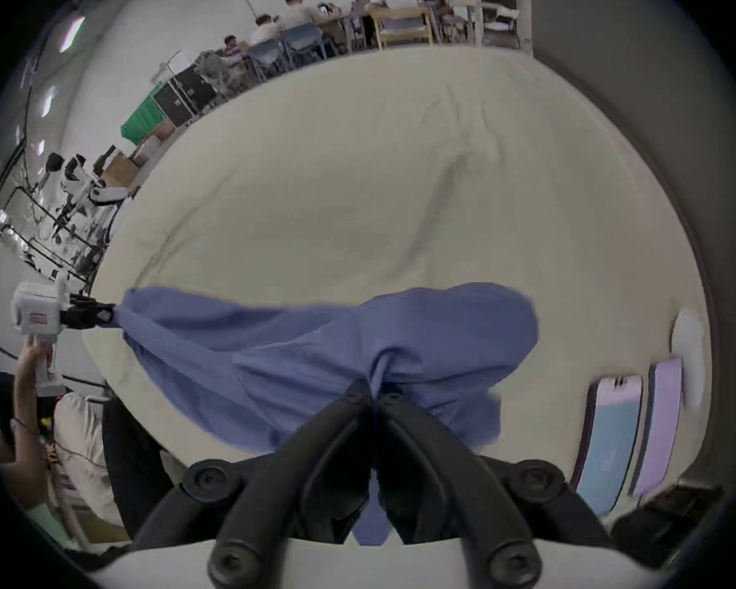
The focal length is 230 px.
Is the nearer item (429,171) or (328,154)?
(429,171)

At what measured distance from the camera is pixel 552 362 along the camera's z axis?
167 mm

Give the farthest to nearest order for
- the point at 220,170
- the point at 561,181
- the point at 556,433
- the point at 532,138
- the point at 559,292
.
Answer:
the point at 220,170, the point at 532,138, the point at 561,181, the point at 559,292, the point at 556,433

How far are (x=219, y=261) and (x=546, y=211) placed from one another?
46.2 centimetres

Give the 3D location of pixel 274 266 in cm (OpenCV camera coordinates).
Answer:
(-12.0, -3.6, 28.3)

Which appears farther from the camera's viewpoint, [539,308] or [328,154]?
[328,154]

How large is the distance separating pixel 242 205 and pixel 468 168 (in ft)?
1.204

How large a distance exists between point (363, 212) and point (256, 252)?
158 mm

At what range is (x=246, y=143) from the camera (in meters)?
0.473

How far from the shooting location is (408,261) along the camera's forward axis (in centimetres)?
23.9

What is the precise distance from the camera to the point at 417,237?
0.247 meters

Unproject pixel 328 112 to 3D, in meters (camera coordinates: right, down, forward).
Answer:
(-0.093, -0.414, 0.425)

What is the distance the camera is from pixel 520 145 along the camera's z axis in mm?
265

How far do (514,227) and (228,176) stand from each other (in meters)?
0.552

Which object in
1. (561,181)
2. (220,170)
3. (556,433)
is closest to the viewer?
(556,433)

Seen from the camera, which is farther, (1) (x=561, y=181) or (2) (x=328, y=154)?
(2) (x=328, y=154)

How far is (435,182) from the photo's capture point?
0.887ft

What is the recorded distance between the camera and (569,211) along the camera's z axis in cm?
20.9

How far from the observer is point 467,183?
260 mm

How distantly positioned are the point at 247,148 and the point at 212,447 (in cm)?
61.2

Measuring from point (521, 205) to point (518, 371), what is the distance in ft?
0.628

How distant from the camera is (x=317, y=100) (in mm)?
482

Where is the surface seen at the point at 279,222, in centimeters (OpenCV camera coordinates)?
(-12.7, -10.2, 31.1)
